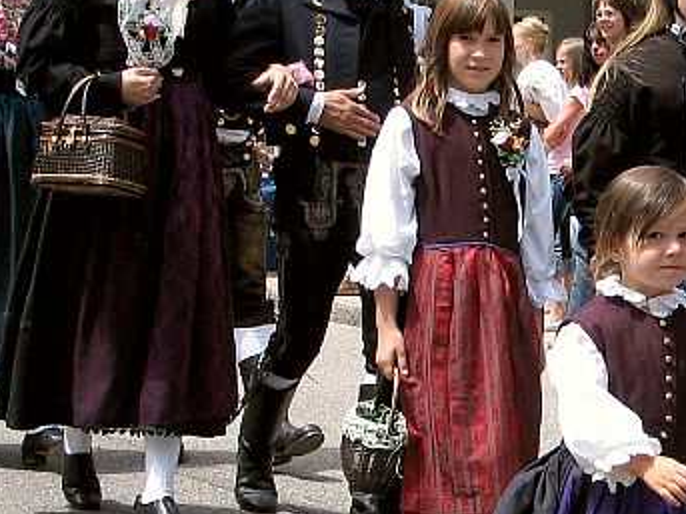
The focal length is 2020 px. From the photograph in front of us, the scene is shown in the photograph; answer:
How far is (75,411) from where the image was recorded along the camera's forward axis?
6.58 metres

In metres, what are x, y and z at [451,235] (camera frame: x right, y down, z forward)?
(0.29, -0.06, 5.48)

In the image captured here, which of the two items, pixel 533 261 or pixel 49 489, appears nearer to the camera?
pixel 533 261

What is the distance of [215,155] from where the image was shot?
22.0 ft

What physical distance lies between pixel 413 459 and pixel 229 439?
3466 millimetres

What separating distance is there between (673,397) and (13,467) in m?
4.07

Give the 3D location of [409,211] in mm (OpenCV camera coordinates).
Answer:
(178, -124, 5461)

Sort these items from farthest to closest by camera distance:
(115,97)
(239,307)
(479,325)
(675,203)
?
(239,307), (115,97), (479,325), (675,203)

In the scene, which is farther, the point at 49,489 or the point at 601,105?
the point at 49,489

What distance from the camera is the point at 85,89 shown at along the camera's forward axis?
640 cm

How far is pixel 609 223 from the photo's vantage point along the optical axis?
4424mm

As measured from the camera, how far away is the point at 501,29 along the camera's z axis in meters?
5.49

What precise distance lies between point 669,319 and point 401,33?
254 centimetres

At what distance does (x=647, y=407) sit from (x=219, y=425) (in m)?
2.56

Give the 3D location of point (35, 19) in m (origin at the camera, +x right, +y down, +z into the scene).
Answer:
(-1.00, -0.77, 6.58)

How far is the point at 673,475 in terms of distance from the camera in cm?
403

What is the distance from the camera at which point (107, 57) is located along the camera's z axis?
654cm

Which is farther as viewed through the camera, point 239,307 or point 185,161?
point 239,307

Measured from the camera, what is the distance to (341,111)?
633 centimetres

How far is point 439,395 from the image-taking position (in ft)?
17.7

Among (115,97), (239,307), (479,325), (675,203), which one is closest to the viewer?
(675,203)

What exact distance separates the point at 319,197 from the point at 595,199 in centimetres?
140

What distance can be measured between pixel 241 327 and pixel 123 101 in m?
1.75
